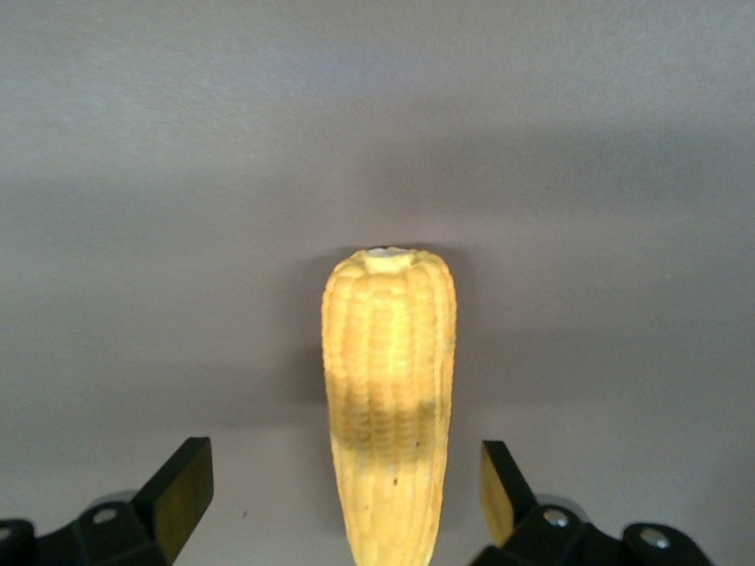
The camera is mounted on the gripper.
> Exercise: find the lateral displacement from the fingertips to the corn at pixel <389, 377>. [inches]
0.6 inches to the right.
